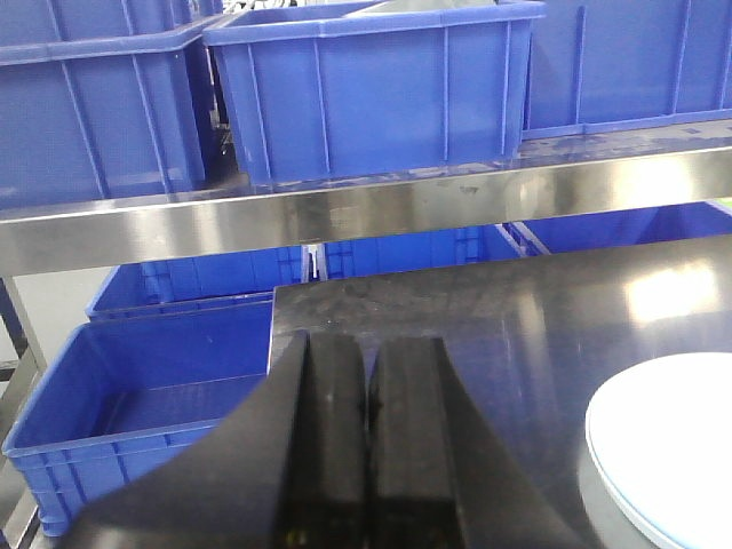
[request] What depth would a depth sensor at the camera report for the point at (21,355)?
[reply] 154.6 cm.
[request] Give me the depth of the point at (85,335).
[reply] 109.4 cm.
[request] What is the true 3D distance from the point at (629,315) to the point at (565,272)?
[reply] 8.7 cm.
[request] camera to the point at (145,351) distance pls
[reply] 113.5 cm.
[request] The point at (629,315) — depth?
[reply] 51.2 cm.
